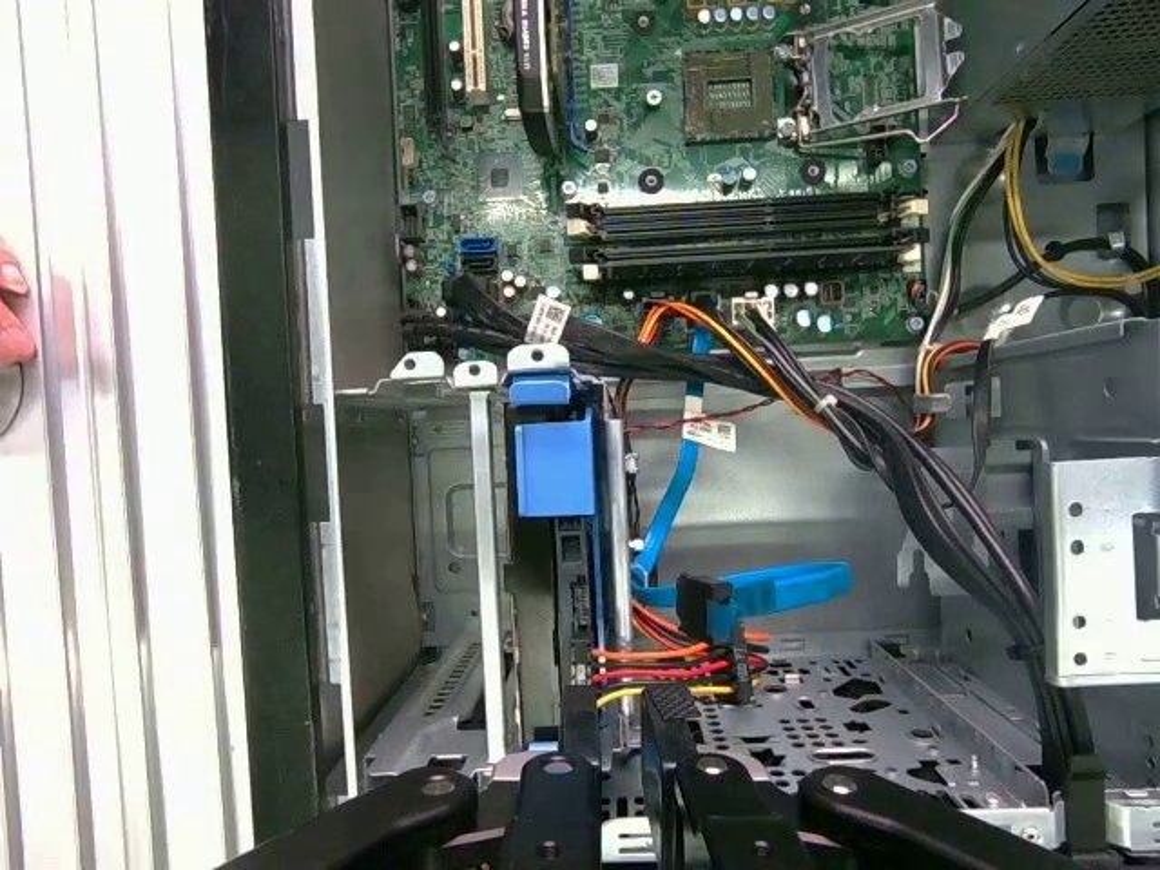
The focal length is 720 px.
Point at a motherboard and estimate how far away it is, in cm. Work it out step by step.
Location: (609, 154)
Opposite edges: (399, 172), (921, 172)
Size in the image = 921 - 399 = 522 px
Real size: about 24.5 cm
Depth = focal length * real size / size in the image = 720 * 24.5 / 522 = 33.8 cm
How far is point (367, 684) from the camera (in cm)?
25.3
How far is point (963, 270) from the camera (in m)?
0.340
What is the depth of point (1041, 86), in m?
0.284
